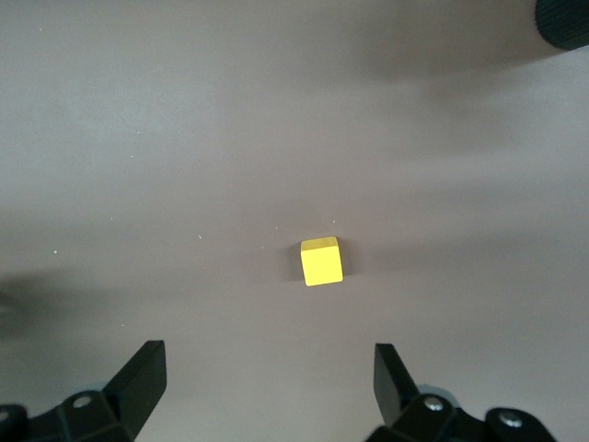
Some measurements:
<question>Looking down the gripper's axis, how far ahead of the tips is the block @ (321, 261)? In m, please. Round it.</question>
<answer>0.29</answer>
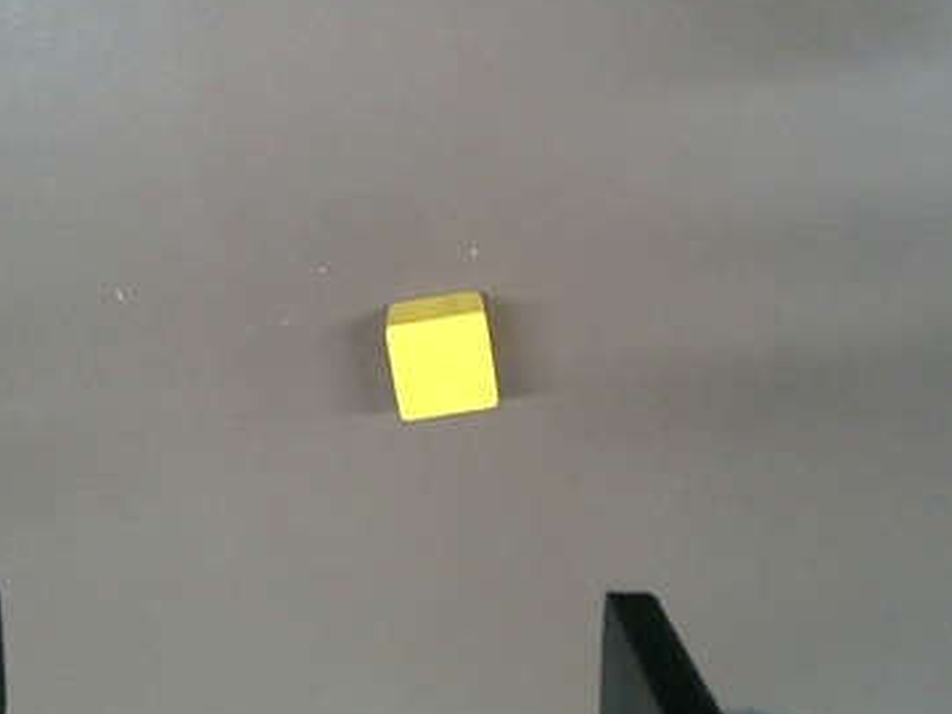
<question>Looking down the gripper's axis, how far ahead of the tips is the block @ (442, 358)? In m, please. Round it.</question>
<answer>0.33</answer>
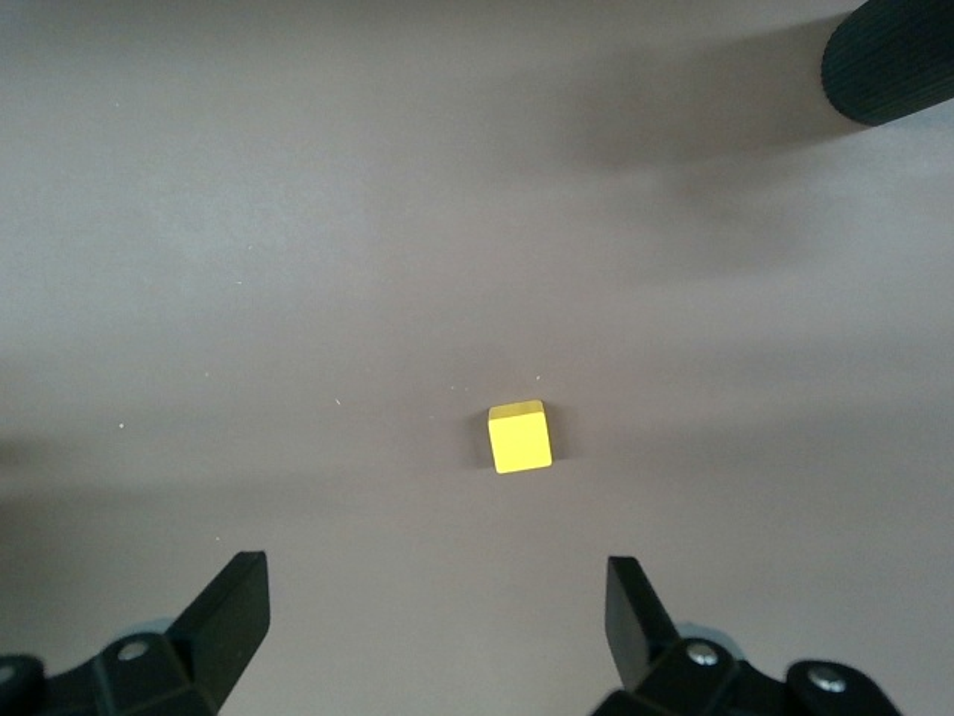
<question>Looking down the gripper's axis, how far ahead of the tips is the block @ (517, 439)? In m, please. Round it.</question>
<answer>0.33</answer>
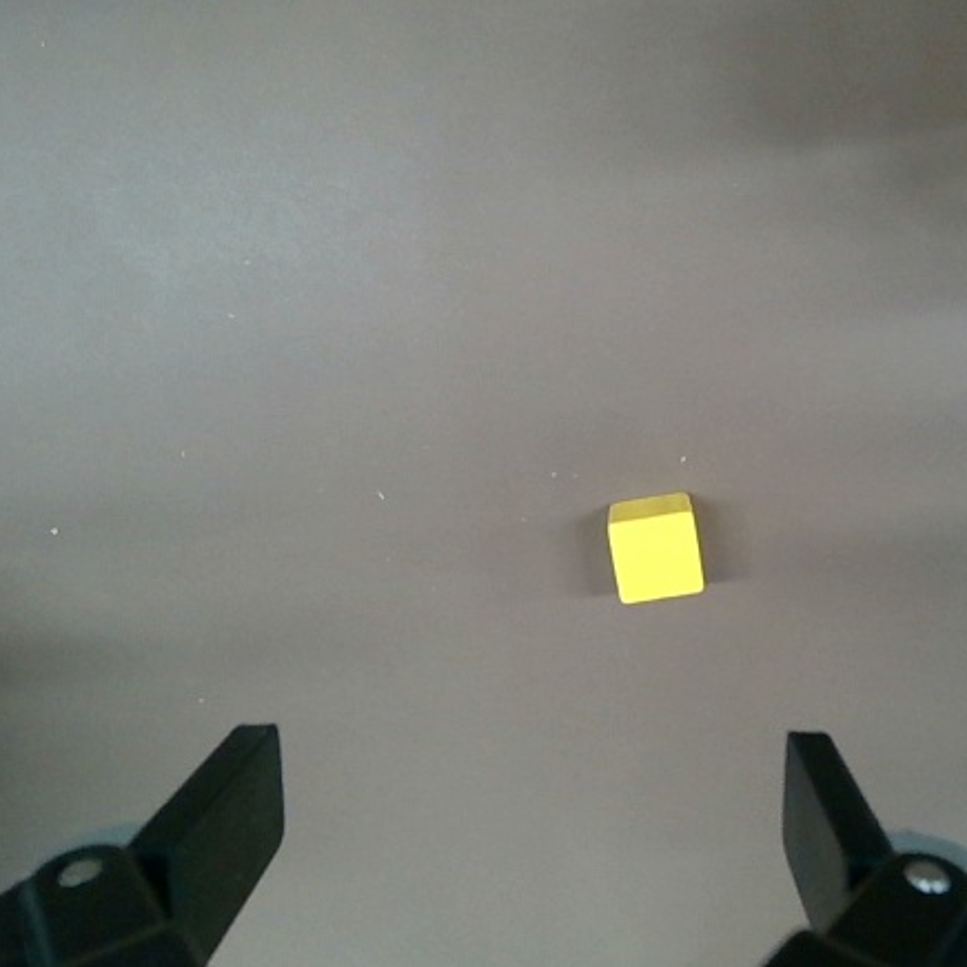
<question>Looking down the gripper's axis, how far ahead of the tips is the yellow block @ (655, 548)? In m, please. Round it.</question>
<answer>0.32</answer>
